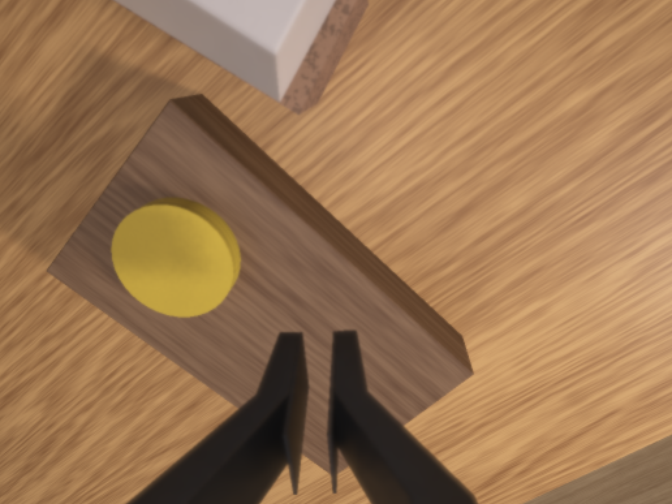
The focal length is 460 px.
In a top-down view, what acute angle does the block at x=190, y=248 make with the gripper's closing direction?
46 deg
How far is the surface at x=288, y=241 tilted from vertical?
90 deg
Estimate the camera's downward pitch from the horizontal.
68 deg
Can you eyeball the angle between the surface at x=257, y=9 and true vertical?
69 deg
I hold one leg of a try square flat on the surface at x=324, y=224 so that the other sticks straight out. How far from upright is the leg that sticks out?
90 deg
